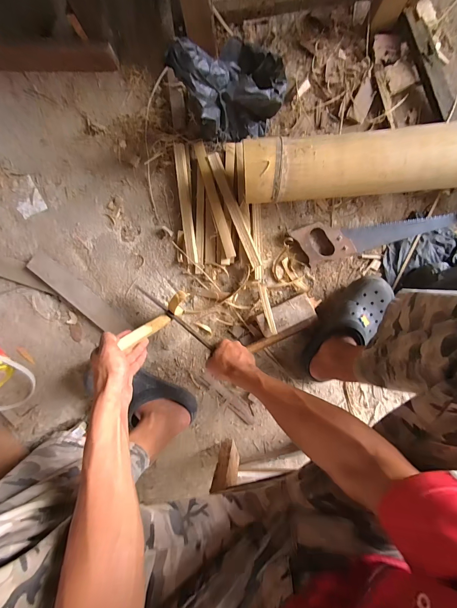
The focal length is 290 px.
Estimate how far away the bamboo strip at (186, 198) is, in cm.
66.7
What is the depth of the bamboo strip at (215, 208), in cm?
64.8
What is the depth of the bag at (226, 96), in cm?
55.1
